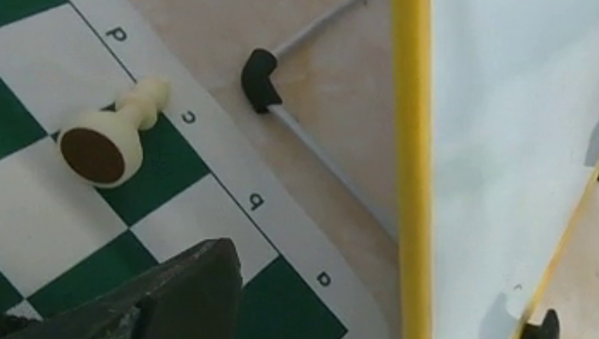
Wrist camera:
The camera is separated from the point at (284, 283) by 0.265 m.
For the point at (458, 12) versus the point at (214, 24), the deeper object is the point at (214, 24).
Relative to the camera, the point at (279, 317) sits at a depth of 0.258 m.
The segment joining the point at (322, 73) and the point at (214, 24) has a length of 0.049 m.
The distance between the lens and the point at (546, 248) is 0.291 m.
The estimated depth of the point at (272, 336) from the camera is 0.255 m.
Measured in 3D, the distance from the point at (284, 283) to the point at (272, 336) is 0.020 m.
